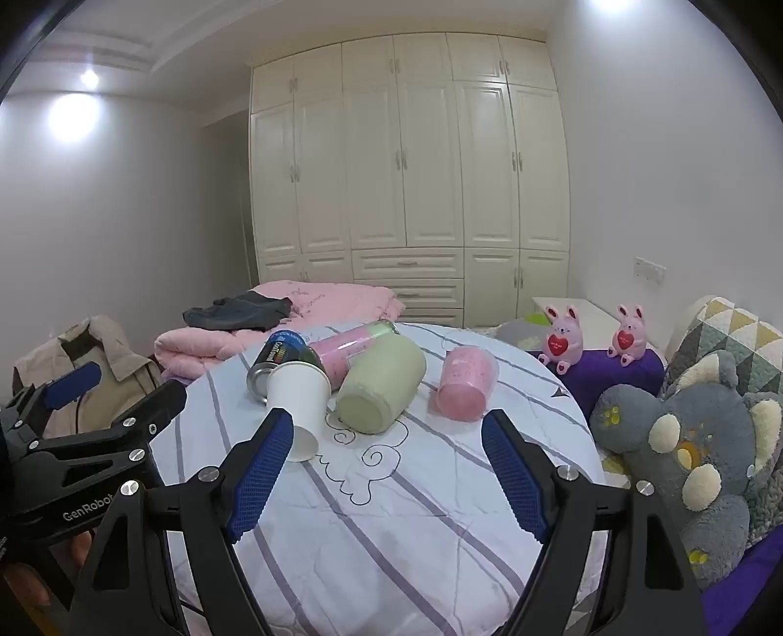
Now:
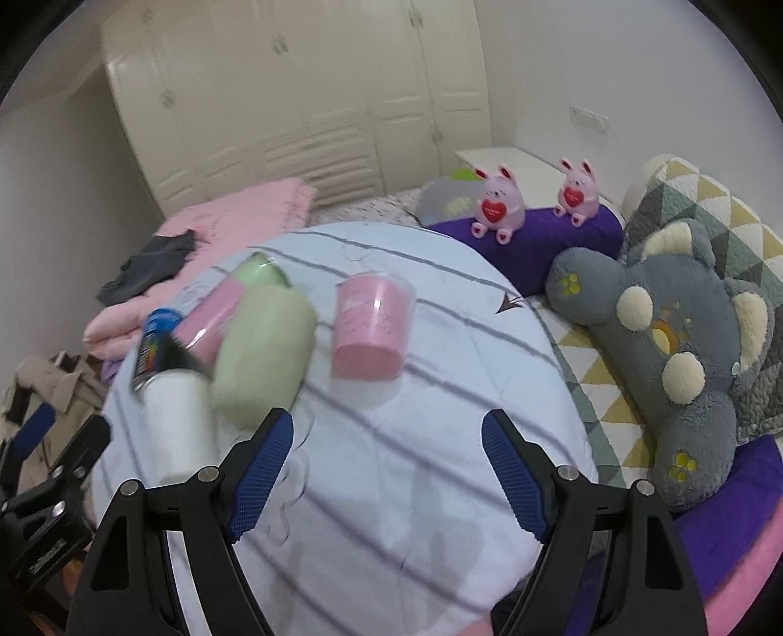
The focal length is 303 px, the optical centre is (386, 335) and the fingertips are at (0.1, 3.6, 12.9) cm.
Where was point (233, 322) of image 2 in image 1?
[361, 355]
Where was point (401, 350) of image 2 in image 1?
[486, 396]
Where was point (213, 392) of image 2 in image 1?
[334, 398]
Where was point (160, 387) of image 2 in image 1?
[298, 371]
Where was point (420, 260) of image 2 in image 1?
[500, 359]
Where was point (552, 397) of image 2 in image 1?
[584, 450]
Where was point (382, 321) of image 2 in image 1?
[479, 374]
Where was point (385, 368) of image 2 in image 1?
[473, 409]
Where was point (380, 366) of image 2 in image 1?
[470, 406]
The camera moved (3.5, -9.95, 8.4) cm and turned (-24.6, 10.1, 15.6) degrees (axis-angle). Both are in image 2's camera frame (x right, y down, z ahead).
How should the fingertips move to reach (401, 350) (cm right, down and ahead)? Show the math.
Same point in image 1: (486, 396)
Lens distortion: small
Without the rotation = (486, 396) rotated by (24.6, -10.1, -15.6) degrees = (426, 244)
Shift in y = 244 - 350 = -106 px
Pixels from centre = 244 - 335 = -91 px
Depth = (focal length * move down - pixels from centre * move ahead) / shift = (303 * (-9.95) - (-91) * 8.4) / (-106) = (-3014.85 - (-764.4)) / (-106) = -2250.45 / (-106) = 21.2 cm
Right of the camera = (x - centre x) * depth / focal length = (401 - 386) * 21.2 / 303 = 1.0 cm
Down from the camera = (y - centre y) * depth / focal length = (350 - 335) * 21.2 / 303 = 1.0 cm
From the fingertips = (right, down, depth) - fingertips = (1.0, 1.0, 21.2) - (0.1, 3.6, 12.9) = (0.9, -2.6, 8.3) cm
If I closed now, would that point be between the fingertips? no
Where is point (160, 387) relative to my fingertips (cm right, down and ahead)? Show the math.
Same point in image 1: (298, 371)
Lens distortion: too large to triangulate
Depth ~ 19.0 cm
Right of the camera ~ -18.0 cm
Down from the camera ~ 4.2 cm
From the fingertips = (right, down, depth) - fingertips = (-18.0, 4.2, 19.0) - (0.1, 3.6, 12.9) = (-18.1, 0.6, 6.1) cm
If I closed now, would that point be between the fingertips? no
